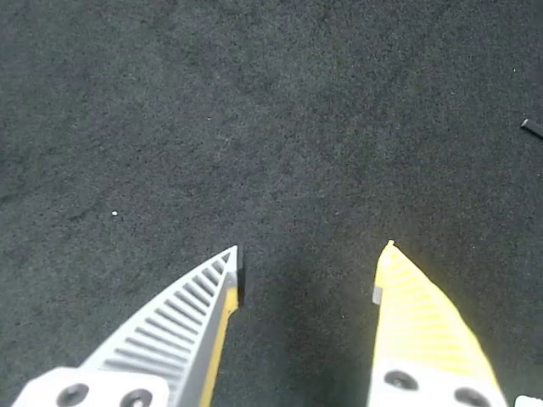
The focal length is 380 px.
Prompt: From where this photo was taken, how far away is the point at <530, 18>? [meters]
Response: 0.234

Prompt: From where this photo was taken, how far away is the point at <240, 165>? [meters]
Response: 0.188

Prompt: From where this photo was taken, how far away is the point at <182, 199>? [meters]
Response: 0.180

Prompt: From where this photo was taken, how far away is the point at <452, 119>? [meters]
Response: 0.209

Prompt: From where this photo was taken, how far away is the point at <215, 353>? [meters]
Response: 0.098

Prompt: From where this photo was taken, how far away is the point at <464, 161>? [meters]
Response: 0.204

